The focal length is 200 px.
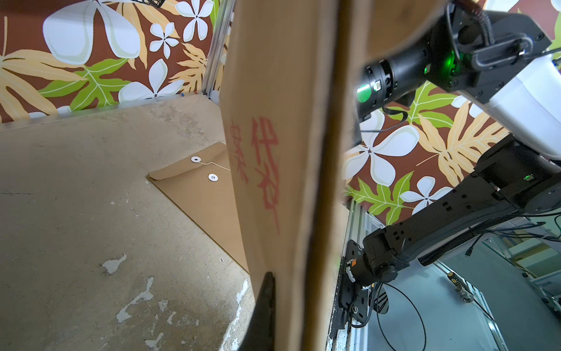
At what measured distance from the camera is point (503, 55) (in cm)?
16.1

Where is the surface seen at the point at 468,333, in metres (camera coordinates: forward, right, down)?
(0.574, 0.556, 0.438)

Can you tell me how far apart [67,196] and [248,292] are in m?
0.35

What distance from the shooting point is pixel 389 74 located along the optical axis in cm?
17.9

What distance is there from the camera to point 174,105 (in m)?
0.65

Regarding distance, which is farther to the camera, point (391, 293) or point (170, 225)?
point (391, 293)

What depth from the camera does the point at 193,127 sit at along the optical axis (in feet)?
2.02

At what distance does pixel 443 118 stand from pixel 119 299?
79.8 cm

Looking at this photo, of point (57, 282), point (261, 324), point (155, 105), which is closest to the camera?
point (261, 324)

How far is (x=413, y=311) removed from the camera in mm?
532

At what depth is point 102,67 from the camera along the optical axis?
47.6cm

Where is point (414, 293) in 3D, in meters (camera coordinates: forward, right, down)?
(0.581, 0.402, 0.334)

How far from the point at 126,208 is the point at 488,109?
539 mm

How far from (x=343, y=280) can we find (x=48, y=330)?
50.7 centimetres

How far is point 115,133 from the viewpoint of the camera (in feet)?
1.54

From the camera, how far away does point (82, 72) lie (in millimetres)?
449

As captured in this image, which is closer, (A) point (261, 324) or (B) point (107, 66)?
(A) point (261, 324)
